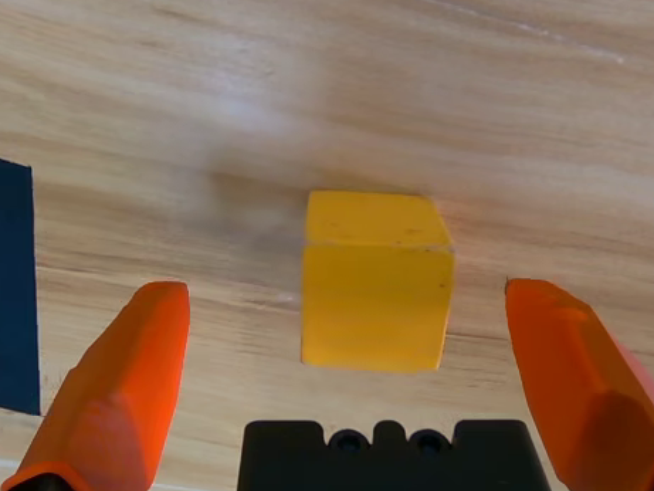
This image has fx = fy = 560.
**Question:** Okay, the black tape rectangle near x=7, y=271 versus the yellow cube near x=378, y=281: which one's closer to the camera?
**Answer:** The yellow cube

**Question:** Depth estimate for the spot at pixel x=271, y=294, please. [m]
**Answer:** 0.191 m

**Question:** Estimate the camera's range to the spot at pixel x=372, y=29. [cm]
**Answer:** 15.6 cm

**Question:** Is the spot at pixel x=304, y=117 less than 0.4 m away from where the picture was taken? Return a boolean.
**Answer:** True

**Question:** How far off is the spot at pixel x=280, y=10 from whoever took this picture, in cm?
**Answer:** 15.5 cm

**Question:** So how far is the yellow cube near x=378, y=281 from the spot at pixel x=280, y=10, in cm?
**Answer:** 7.9 cm

